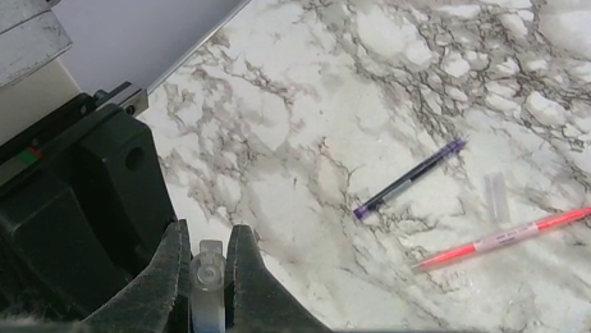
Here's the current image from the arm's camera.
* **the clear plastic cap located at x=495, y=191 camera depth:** 41cm
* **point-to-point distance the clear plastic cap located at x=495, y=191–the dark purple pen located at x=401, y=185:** 8cm
